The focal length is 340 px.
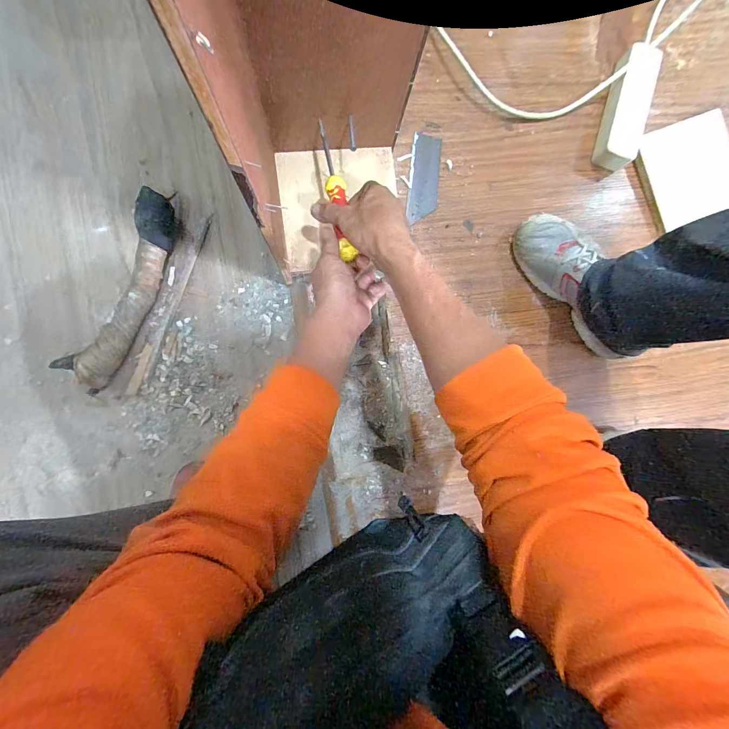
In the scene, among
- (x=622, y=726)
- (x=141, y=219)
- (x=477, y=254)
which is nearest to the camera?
(x=622, y=726)

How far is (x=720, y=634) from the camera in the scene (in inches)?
6.25

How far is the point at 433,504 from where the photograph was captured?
567mm

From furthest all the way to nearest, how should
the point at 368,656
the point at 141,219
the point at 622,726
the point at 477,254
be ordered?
1. the point at 477,254
2. the point at 141,219
3. the point at 368,656
4. the point at 622,726

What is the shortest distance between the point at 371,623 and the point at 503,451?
0.155 meters

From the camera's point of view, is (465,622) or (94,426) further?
(94,426)

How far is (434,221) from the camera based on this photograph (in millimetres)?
583

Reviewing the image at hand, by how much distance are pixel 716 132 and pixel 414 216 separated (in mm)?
603

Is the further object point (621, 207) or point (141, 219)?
point (621, 207)

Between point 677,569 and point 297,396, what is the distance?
27.3 cm

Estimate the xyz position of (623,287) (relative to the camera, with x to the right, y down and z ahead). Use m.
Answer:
(0.355, -0.105, 0.460)

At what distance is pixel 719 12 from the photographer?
0.640 m

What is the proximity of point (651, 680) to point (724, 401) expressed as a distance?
2.524 feet

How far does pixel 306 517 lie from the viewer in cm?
55.7

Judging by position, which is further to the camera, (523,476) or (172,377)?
(172,377)

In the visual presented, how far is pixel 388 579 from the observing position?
258mm

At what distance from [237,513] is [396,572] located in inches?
5.17

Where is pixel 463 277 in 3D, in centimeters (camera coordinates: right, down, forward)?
(17.1, -15.1, 58.4)

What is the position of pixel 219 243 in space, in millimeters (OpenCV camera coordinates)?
(-235, -196, 546)

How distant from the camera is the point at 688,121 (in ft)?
2.116

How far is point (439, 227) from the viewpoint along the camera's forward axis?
1.916 feet

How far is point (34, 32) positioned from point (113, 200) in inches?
10.43

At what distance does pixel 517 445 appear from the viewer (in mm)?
248
